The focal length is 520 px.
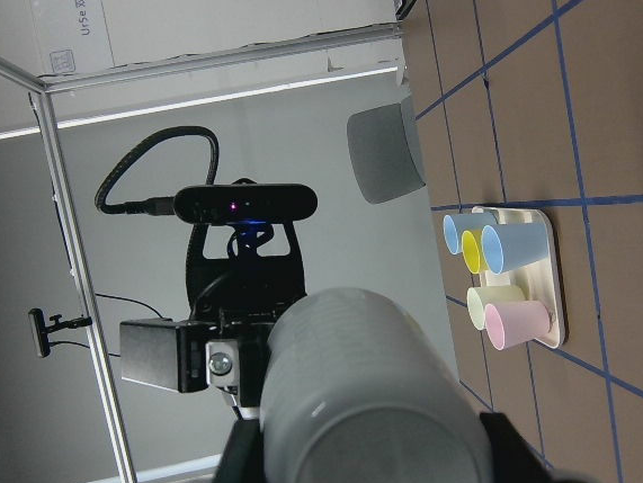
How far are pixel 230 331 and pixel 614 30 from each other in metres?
0.560

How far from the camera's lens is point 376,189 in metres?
2.111

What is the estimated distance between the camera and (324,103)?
2.489 metres

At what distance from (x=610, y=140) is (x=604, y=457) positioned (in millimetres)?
454

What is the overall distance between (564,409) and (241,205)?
73.7 centimetres

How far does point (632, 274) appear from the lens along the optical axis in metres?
0.601

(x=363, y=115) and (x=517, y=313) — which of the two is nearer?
(x=517, y=313)

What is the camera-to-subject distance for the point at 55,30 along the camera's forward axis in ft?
7.960

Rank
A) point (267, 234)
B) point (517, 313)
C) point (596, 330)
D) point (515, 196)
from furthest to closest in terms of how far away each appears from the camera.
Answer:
point (515, 196)
point (517, 313)
point (596, 330)
point (267, 234)

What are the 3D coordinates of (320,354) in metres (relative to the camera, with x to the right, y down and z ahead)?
(0.000, 0.030, 0.138)

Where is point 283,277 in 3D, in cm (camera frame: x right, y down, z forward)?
(-2.2, 2.1, 30.1)

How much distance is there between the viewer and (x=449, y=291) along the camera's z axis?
1.338 m

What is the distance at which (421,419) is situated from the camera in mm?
117

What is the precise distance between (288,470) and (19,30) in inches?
112.82

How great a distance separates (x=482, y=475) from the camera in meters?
0.119

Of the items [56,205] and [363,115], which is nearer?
[56,205]

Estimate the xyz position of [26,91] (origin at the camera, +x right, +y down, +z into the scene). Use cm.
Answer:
(-70.6, -35.8, 127.0)

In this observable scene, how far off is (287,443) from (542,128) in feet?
2.413

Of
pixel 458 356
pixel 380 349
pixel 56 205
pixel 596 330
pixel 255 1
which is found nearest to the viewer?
pixel 380 349

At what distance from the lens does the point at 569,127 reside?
0.678 metres

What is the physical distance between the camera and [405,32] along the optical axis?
1.318 metres

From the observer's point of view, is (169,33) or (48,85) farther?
(169,33)

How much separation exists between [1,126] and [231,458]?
9.062 feet
